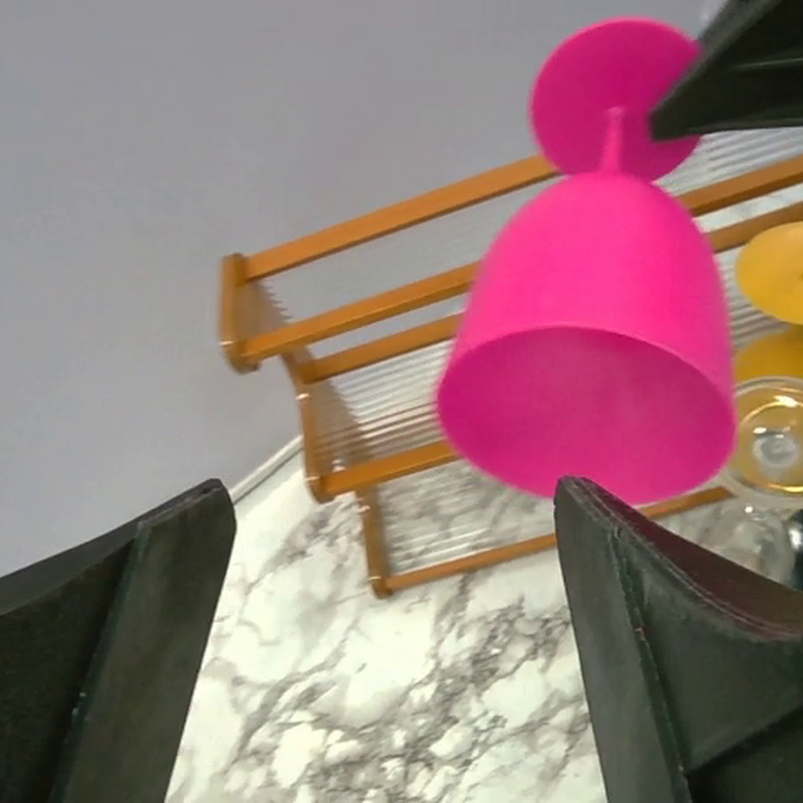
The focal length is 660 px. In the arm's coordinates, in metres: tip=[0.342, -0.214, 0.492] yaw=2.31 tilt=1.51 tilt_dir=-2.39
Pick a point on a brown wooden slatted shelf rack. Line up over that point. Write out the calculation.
Brown wooden slatted shelf rack: at (393, 464)
Going straight down, the gripper lands at: (578, 772)
Error right in the image: about -0.102 m
Error up in the image: about 0.207 m
Image right, in the arm's axes = (cos(yaw), sin(yaw)) = (cos(2.31), sin(2.31)) = (-0.674, 0.739)
Image up, in the arm's axes = (-sin(yaw), cos(yaw)) = (-0.739, -0.674)
Move = error right * image right + error up * image up = -0.102 * (-0.674, 0.739) + 0.207 * (-0.739, -0.674) = (-0.084, -0.215) m
New position = tip + move = (0.342, -0.214) + (-0.084, -0.215) = (0.258, -0.429) m
Length of the move = sqrt((-0.084)^2 + (-0.215)^2) = 0.231 m
Lined up before moving (within 0.02 m)? 0.231 >= 0.02, so no
